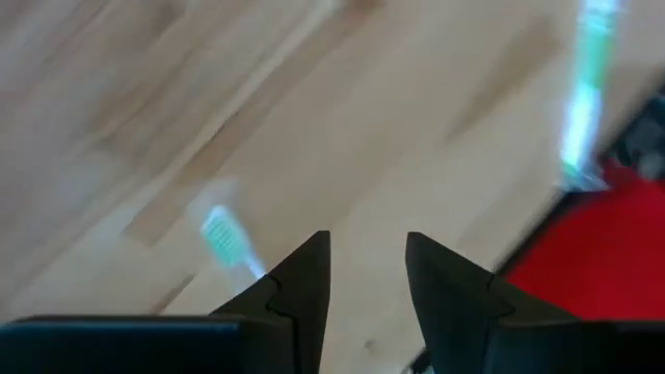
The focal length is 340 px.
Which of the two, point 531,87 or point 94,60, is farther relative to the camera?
point 531,87

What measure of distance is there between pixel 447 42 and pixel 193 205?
18.3 cm

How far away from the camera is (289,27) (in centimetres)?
17.0

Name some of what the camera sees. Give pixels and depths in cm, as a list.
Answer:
- green-bristled brush (227,239): 18.2 cm

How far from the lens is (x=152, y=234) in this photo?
164 mm

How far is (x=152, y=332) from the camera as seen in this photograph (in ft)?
0.116

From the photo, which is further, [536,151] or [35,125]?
[536,151]

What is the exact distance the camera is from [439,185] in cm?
24.3

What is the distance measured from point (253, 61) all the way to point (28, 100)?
9.2 cm

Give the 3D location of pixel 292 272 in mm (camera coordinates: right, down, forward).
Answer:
(-9, 18, 74)

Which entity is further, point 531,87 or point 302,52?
point 531,87

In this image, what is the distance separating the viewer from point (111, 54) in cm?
14.0

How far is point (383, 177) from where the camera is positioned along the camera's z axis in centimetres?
21.9

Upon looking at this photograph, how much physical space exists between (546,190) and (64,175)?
0.345 metres

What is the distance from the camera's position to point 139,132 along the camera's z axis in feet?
0.498

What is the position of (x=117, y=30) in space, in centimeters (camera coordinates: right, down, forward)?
(-9.1, -6.7, 13.9)

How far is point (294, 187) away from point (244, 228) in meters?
0.035

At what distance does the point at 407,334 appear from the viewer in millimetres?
265
